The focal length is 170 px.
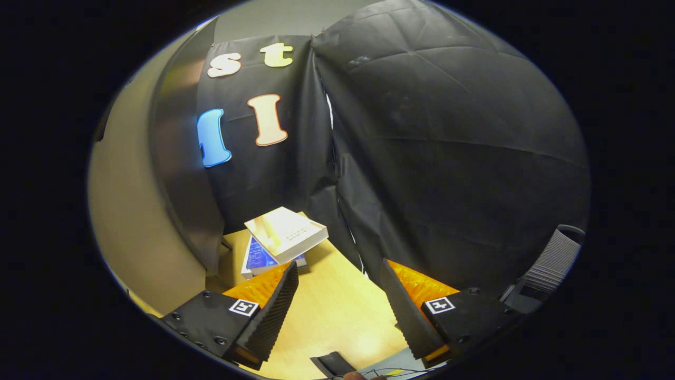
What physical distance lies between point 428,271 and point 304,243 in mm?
594

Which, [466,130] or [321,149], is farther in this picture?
[321,149]

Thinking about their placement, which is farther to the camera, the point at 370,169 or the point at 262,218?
the point at 370,169

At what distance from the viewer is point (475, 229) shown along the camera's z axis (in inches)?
15.83

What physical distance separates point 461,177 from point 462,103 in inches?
10.14

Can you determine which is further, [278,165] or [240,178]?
[278,165]

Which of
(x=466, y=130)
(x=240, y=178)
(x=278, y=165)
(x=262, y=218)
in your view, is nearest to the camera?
(x=466, y=130)

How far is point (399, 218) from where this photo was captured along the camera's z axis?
2.257 ft

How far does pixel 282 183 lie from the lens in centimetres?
82.5

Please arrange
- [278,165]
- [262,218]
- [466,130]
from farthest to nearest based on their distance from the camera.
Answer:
[278,165]
[262,218]
[466,130]

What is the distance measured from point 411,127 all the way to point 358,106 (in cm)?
29.2

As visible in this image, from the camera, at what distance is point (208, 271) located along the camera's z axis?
24.9 cm

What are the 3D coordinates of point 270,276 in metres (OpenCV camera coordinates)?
(-0.052, 0.073, 0.108)

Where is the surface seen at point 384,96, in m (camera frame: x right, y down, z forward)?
(0.175, -0.416, 0.518)

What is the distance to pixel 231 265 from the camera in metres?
0.43

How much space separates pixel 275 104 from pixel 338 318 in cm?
99.2

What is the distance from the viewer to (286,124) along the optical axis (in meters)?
0.78

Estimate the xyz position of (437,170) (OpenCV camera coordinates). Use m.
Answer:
(0.327, -0.086, 0.474)

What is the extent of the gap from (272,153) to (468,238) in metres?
0.93

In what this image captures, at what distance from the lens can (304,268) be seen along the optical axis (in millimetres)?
435

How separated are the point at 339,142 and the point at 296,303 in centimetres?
82.0

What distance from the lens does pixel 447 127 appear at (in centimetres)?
38.8

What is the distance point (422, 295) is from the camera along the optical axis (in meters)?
0.08
